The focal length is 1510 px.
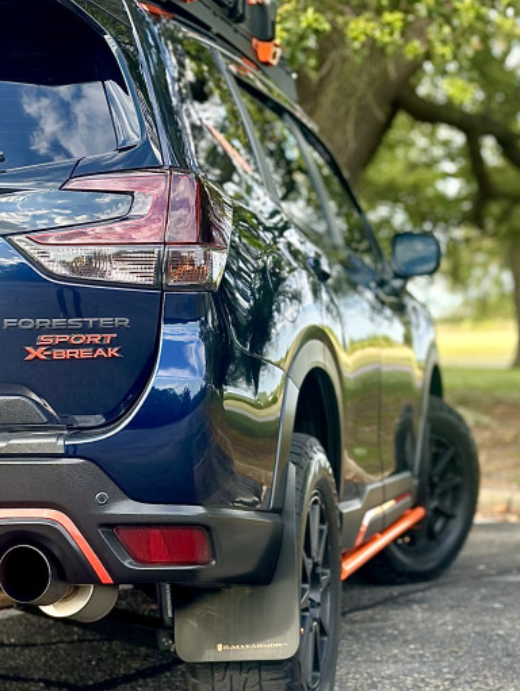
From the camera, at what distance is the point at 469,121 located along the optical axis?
2171 centimetres

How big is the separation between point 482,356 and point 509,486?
45826 mm

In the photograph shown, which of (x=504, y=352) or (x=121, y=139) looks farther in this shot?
(x=504, y=352)

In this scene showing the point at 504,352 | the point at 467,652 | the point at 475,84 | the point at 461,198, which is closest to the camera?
the point at 467,652

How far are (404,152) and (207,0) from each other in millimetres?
28094

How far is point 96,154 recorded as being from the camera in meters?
3.77

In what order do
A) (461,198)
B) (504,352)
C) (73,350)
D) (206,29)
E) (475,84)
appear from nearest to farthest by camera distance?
(73,350) → (206,29) → (475,84) → (461,198) → (504,352)

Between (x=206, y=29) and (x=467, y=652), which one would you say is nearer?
(x=206, y=29)

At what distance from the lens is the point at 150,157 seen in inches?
148

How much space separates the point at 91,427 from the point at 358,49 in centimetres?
857

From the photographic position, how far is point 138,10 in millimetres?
4010

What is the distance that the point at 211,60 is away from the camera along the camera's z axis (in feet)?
15.1

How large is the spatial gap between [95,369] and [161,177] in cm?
50

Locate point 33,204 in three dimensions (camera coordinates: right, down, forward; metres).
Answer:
(-0.55, -0.34, 3.70)

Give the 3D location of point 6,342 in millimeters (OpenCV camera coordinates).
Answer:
(-611, -7, 3687)

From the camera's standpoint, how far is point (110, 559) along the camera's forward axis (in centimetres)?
369

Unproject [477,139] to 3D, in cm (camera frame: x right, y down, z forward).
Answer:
(339, -322, 2343)

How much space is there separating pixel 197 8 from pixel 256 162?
0.54 meters

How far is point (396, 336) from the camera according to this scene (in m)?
6.13

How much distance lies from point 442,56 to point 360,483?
22.6ft

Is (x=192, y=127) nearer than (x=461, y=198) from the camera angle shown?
Yes

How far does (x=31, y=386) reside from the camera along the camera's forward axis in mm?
3687

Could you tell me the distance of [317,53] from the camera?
40.4 ft
